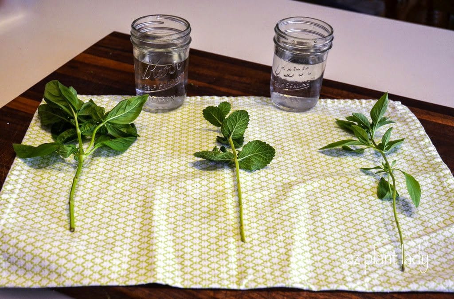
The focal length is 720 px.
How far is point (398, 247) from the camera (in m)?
0.714
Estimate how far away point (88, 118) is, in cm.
82.3
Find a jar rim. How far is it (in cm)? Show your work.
Position in the image: (158, 21)
Opposite edges: (131, 26), (190, 28)
Size in pixels = √((190 − 131)² + (28 − 26)²) = 59 px
Actual size ≈ 7.1 cm
Depth = focal length × actual size / size in pixels = 720 × 7.1 / 59 = 86.6 cm
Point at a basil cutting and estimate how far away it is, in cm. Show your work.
Position in the image: (383, 150)
Opposite edges: (360, 113), (403, 269)
Size in pixels = √((403 − 360)² + (269 − 113)²) = 162 px
Actual size ≈ 18.4 cm
Depth = focal length × actual size / size in pixels = 720 × 18.4 / 162 = 81.8 cm
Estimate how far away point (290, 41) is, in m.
0.866
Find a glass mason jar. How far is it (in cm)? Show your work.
Position in the image: (161, 60)
Opposite edges: (158, 14), (162, 111)
Size in pixels = √((162 − 158)² + (111 − 14)²) = 97 px
Actual size ≈ 11.7 cm
Depth = focal length × actual size / size in pixels = 720 × 11.7 / 97 = 86.8 cm
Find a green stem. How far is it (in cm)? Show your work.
Position in the image: (393, 203)
Opposite edges: (373, 139), (404, 269)
Size in pixels = √((404 − 373)² + (269 − 139)²) = 134 px
Actual size ≈ 14.5 cm
Depth = focal length × actual size / size in pixels = 720 × 14.5 / 134 = 77.9 cm
